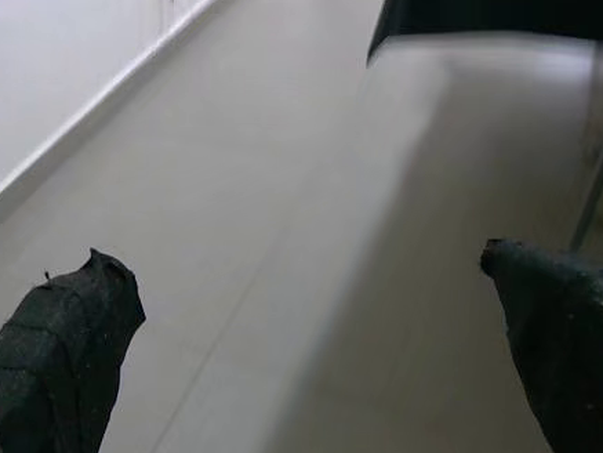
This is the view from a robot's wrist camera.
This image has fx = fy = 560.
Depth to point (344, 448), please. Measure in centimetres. 84.7 cm or so.
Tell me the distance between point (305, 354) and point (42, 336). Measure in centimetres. Around 89.8 cm, point to point.
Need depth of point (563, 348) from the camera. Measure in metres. Depth: 0.082 m.
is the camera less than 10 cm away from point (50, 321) yes
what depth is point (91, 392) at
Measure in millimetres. That's 79 mm.
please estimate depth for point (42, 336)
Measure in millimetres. Approximately 71 mm.
